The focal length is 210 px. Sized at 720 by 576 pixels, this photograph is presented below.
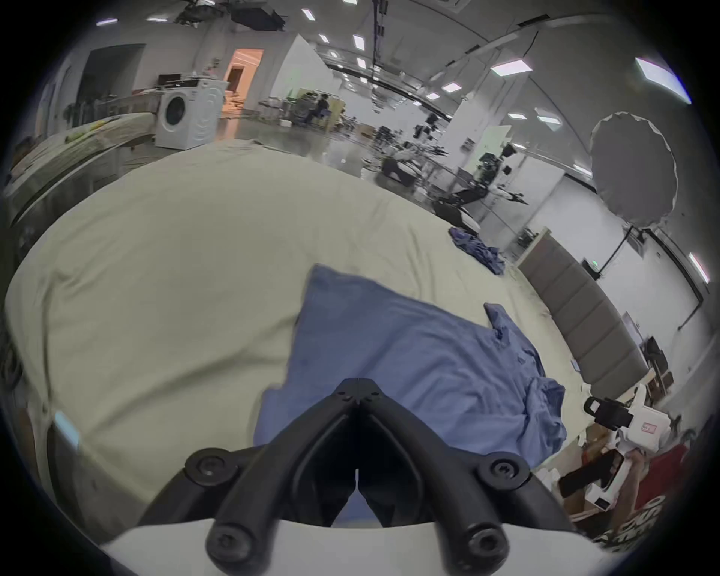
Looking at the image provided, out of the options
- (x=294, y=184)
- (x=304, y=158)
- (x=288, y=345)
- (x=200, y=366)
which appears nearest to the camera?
(x=200, y=366)

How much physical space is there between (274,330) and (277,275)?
0.10 metres

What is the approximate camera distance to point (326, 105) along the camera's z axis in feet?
16.31

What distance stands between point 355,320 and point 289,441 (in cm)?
24.6

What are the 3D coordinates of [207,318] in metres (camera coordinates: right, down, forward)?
(-0.181, 0.036, 0.211)

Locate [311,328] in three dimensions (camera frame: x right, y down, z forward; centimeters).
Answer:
(-6.4, 5.1, 26.9)

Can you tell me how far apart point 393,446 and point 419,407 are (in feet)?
0.68

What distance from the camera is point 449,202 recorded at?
2562mm

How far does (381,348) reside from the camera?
0.29 meters

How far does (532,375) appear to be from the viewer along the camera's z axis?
1.269ft

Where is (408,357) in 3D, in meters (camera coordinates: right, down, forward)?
(0.070, 0.100, 0.297)

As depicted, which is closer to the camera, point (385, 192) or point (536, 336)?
point (536, 336)

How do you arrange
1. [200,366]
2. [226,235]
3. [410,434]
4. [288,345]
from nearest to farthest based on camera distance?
[410,434] → [200,366] → [288,345] → [226,235]

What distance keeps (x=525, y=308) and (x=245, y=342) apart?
1017mm

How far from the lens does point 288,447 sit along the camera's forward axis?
6.0 cm

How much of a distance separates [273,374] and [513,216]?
3591 mm

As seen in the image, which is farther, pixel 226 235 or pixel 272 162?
pixel 272 162

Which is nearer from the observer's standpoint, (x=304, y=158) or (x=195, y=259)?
(x=195, y=259)

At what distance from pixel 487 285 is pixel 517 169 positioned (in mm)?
3545

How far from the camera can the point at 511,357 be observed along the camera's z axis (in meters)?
0.41

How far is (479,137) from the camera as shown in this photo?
14.490 ft

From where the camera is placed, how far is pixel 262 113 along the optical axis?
4315 mm

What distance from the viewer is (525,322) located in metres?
0.66
